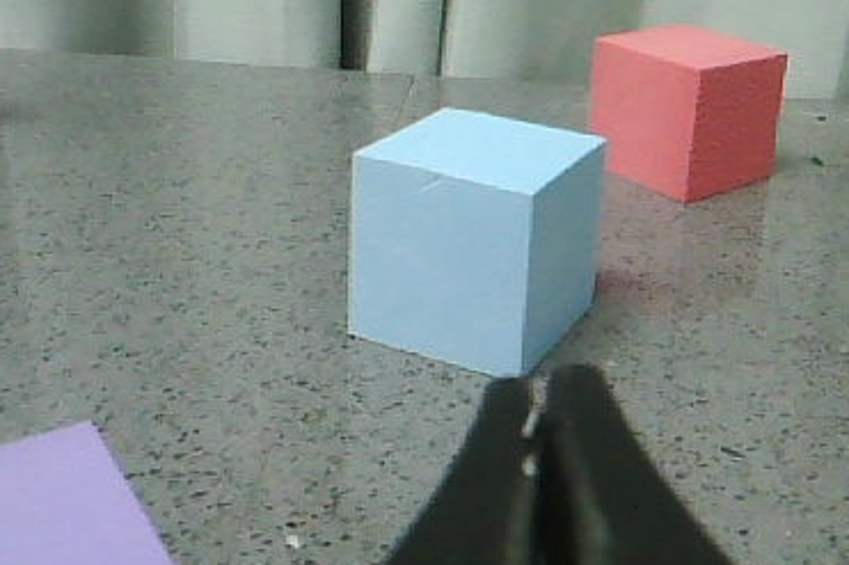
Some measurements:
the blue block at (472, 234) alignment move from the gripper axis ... 0.024 m left, 0.067 m down
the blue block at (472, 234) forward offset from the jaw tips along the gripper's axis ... 0.199 m
